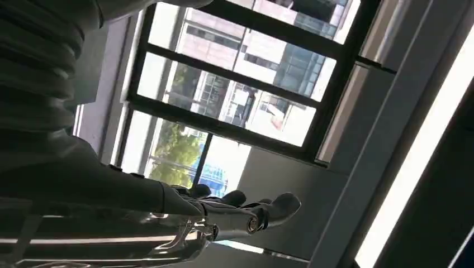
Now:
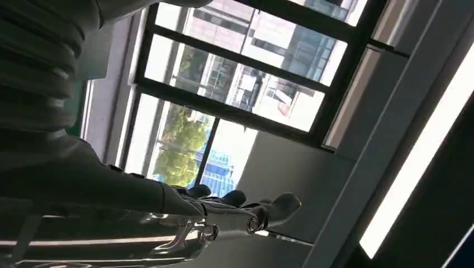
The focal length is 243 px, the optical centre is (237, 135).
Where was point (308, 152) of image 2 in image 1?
[302, 167]
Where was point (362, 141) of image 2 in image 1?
[354, 155]
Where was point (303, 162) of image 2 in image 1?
[297, 177]
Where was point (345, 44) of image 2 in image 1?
[334, 61]
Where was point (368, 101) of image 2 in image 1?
[358, 116]
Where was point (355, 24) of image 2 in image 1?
[343, 43]
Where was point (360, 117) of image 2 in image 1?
[352, 131]
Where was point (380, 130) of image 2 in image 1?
[372, 144]
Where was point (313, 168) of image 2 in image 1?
[307, 183]
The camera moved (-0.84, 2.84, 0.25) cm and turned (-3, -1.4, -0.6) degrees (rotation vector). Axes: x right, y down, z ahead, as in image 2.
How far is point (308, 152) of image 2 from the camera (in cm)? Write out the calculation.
Same point in image 1: (302, 167)
Lens distortion: small
Corrected for the turn = (302, 167) rotated by (3, 1.4, 0.6) degrees = (308, 155)
Disparity in y = 155 - 152 = 3 px, too small to triangulate
Depth by eye ≈ 262.8 cm
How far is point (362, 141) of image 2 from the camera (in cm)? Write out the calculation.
Same point in image 1: (354, 155)
Lens distortion: small
Corrected for the turn = (354, 155) rotated by (3, 1.4, 0.6) degrees = (361, 144)
Disparity in y = 144 - 141 = 3 px, too small to triangulate
Depth by eye ≈ 261.6 cm
